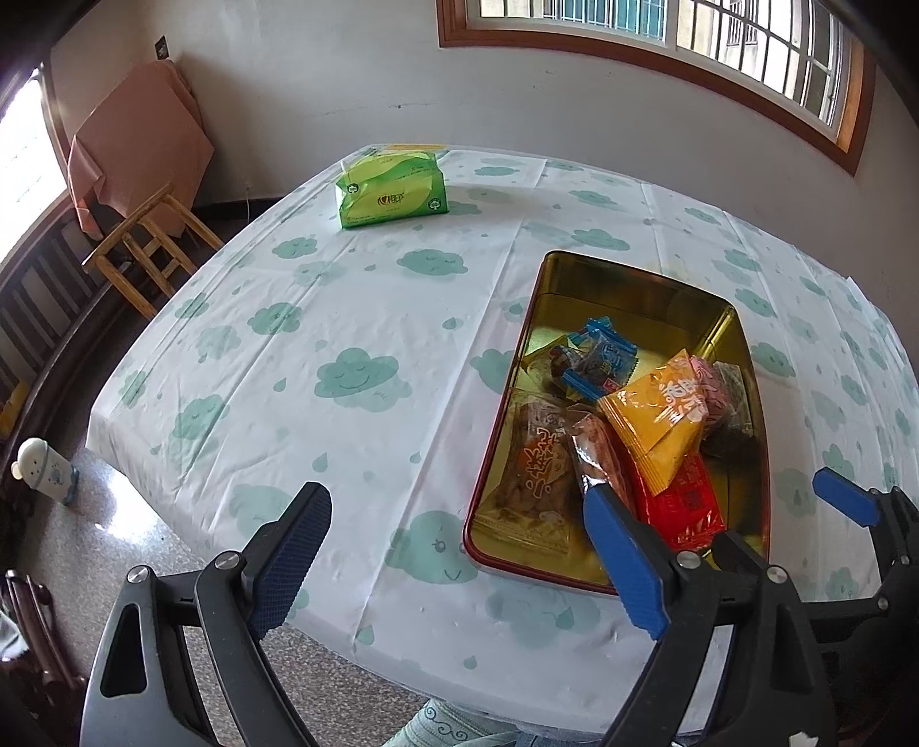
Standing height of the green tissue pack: 6.9 centimetres
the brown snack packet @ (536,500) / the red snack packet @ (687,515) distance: 9.1 centimetres
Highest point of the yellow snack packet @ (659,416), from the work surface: 6.6 centimetres
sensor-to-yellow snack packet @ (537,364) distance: 25.6 centimetres
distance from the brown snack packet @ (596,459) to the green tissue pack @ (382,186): 36.9 centimetres
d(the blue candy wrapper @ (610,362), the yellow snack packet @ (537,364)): 5.9 centimetres
